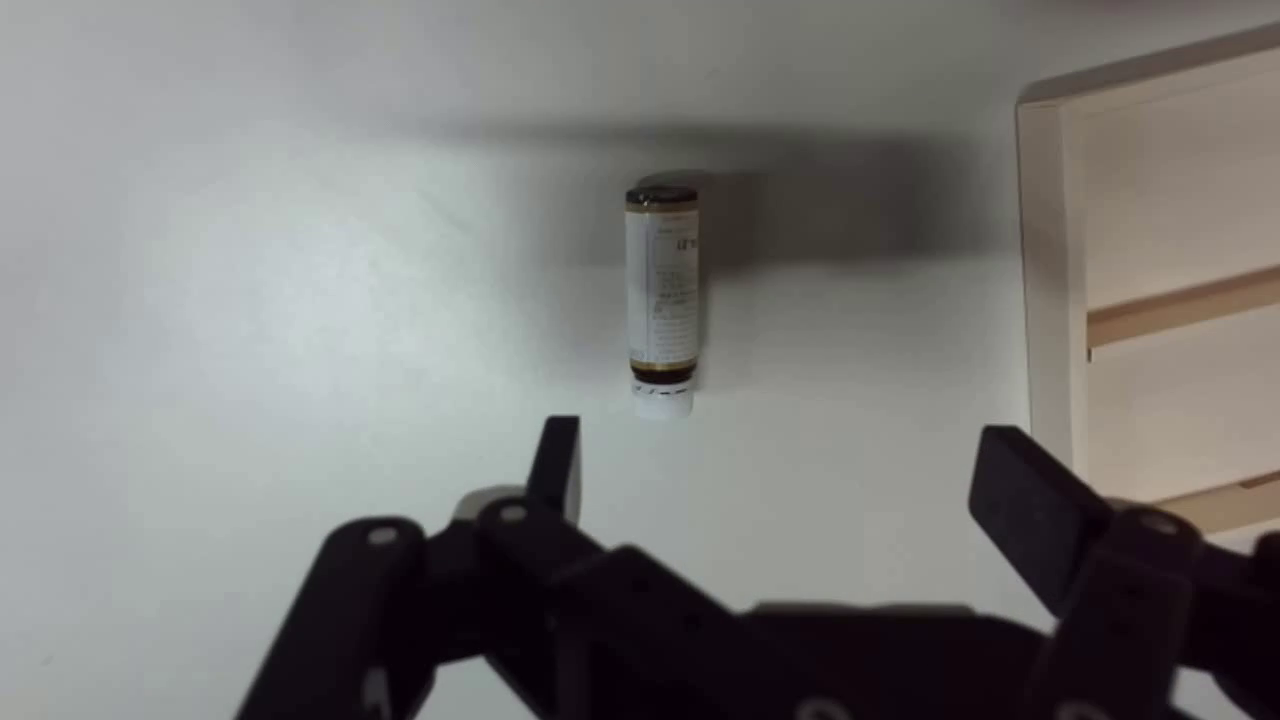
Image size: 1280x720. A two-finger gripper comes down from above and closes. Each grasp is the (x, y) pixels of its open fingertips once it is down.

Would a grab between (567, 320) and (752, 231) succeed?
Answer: Yes

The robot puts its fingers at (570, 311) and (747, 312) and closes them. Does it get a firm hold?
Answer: Yes

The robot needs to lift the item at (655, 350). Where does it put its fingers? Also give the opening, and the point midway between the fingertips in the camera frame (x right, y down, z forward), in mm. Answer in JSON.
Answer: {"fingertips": [[596, 312], [721, 306]], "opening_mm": 44, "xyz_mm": [5, -19, 256]}

